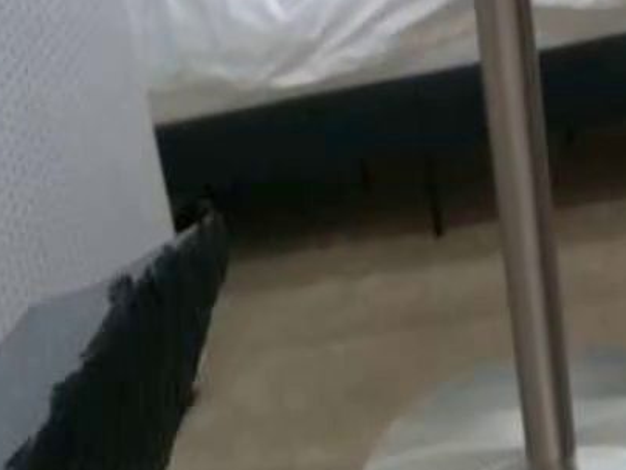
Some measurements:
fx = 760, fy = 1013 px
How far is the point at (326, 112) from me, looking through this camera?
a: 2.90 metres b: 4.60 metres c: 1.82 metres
c
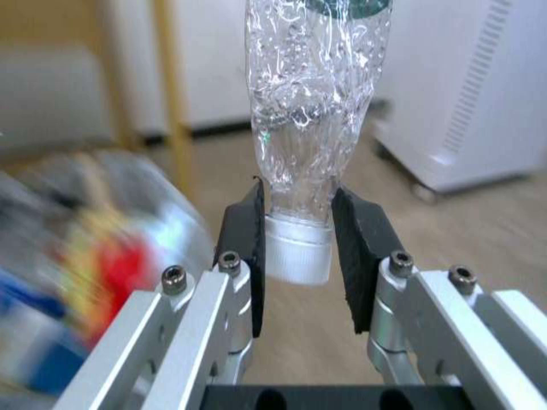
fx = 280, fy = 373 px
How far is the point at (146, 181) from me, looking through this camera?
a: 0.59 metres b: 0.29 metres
b
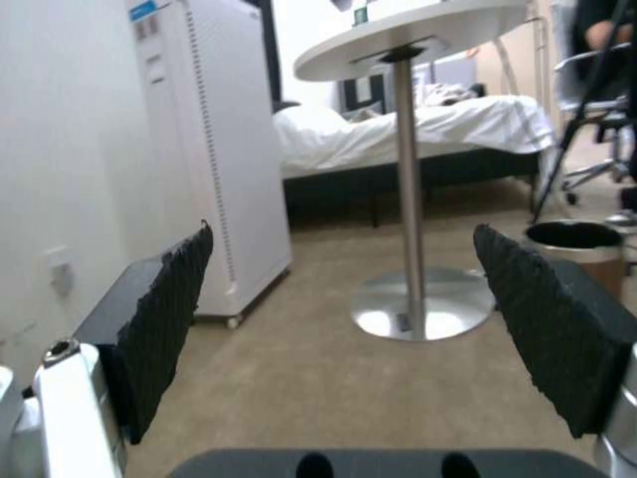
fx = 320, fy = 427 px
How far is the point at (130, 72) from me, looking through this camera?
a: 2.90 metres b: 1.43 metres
b
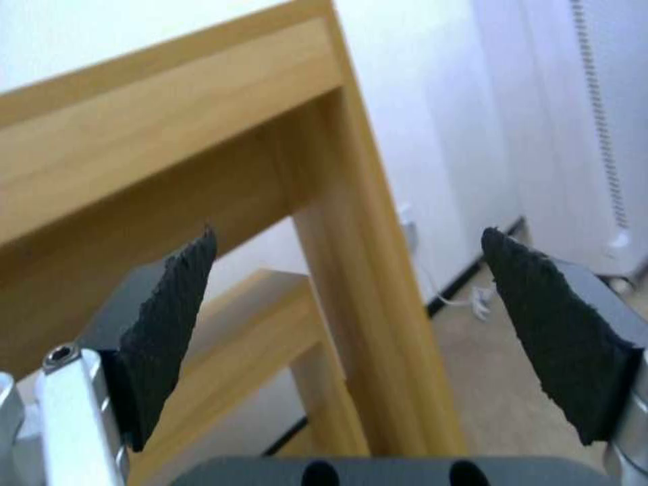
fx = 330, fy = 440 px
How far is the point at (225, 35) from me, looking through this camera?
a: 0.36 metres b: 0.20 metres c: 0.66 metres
a
